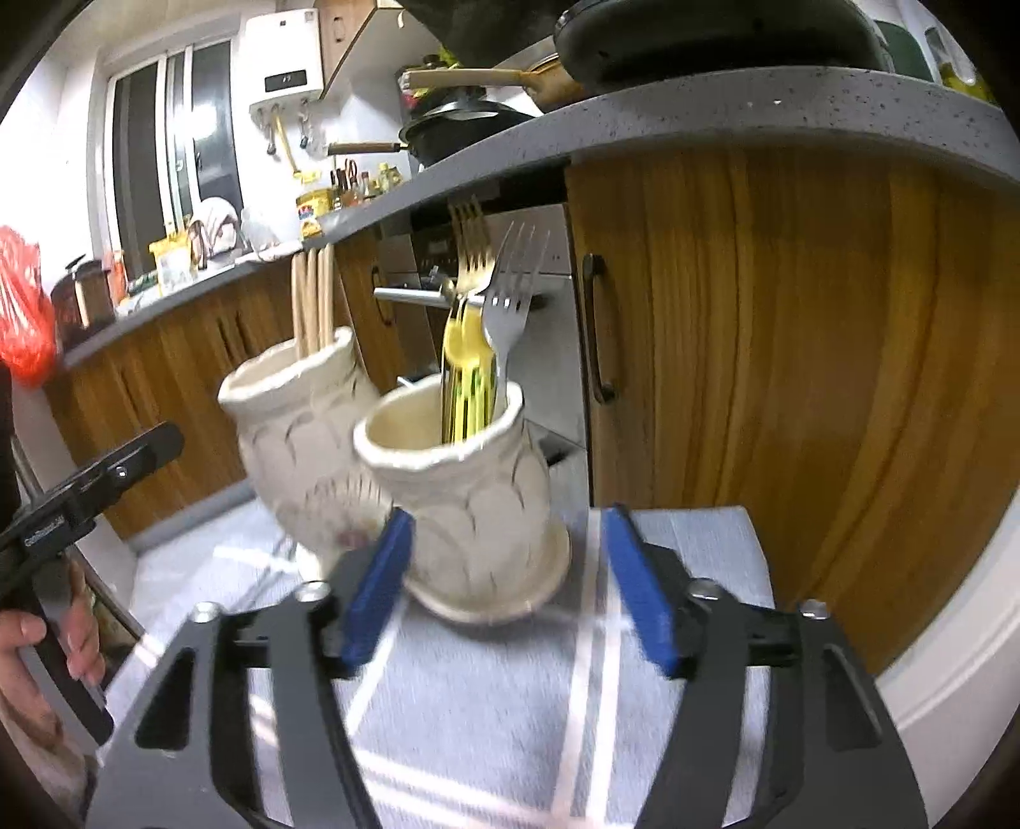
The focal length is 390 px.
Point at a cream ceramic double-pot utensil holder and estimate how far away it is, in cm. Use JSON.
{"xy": [490, 557], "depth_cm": 16.6}
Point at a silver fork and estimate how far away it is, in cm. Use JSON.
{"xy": [511, 289], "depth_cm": 18.8}
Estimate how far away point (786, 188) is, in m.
0.17
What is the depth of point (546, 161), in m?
0.30
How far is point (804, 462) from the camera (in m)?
0.24
